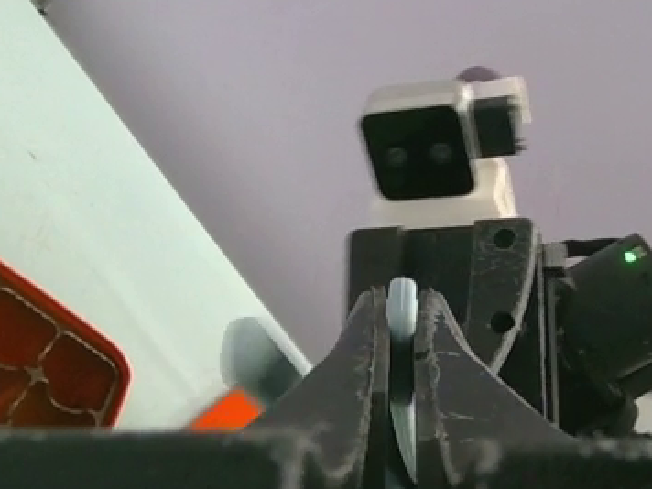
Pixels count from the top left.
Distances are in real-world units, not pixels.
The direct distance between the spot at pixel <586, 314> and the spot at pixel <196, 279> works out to 18.1 in.
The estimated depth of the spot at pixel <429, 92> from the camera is 10.6 in.
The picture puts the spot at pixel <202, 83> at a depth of 32.5 in.
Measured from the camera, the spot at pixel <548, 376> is 9.6 in away.
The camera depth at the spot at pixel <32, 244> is 21.8 in.
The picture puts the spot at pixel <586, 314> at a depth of 12.0 in.
